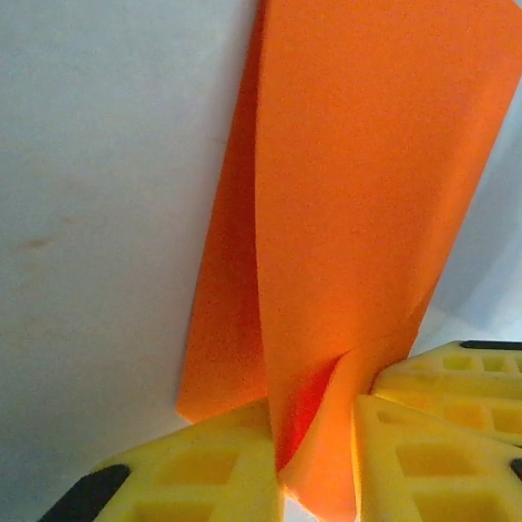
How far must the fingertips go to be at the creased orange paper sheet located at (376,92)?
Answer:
2.7 inches
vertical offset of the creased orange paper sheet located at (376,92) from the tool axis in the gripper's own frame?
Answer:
2.5 inches up
